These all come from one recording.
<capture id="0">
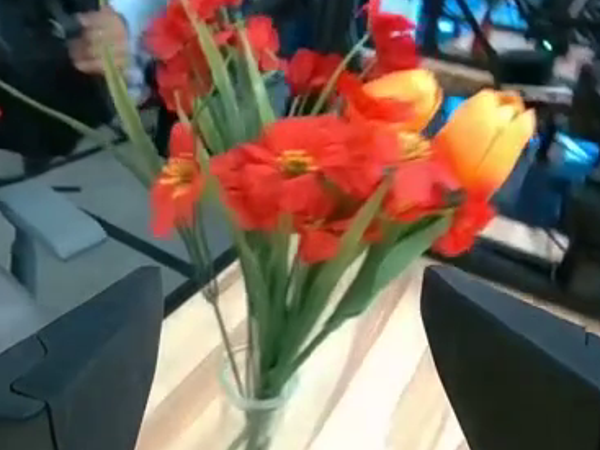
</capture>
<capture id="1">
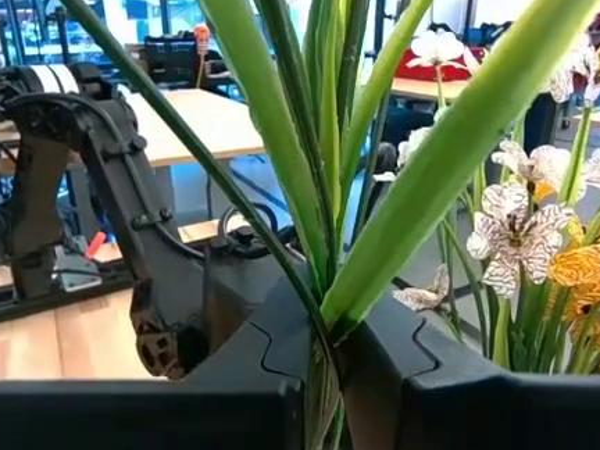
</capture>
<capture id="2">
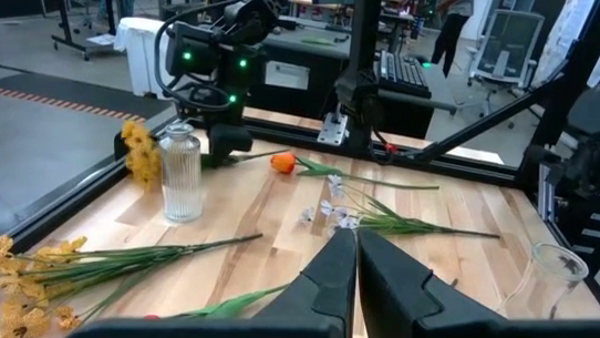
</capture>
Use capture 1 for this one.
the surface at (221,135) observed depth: 171.5 centimetres
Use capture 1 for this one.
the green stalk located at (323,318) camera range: 8.4 centimetres
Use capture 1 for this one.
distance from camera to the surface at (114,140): 35.8 centimetres
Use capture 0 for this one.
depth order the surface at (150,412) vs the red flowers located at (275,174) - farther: The surface at (150,412)
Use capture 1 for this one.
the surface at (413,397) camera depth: 5.9 centimetres
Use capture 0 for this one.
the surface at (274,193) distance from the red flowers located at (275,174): 0.7 centimetres
